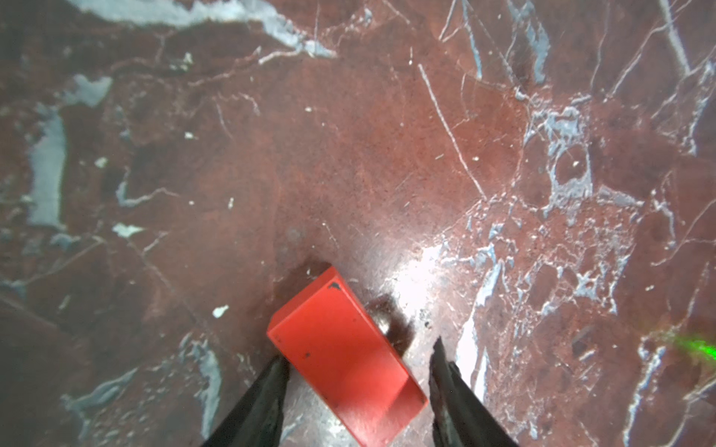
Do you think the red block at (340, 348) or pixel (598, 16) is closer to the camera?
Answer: It's the red block at (340, 348).
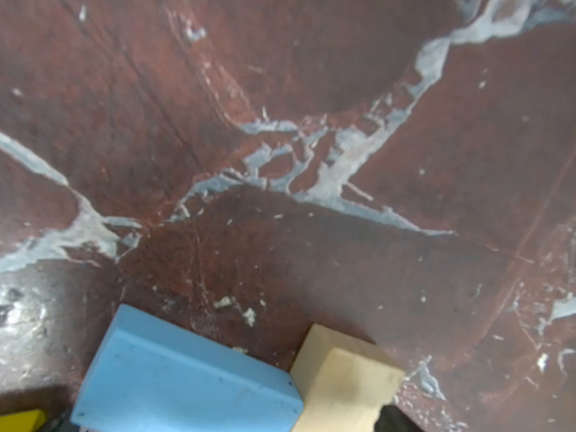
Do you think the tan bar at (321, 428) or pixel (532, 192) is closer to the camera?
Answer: It's the tan bar at (321, 428).
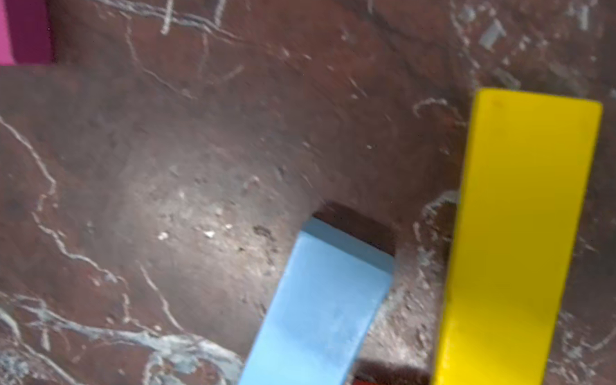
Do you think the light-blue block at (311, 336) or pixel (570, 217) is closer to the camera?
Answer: It's pixel (570, 217).
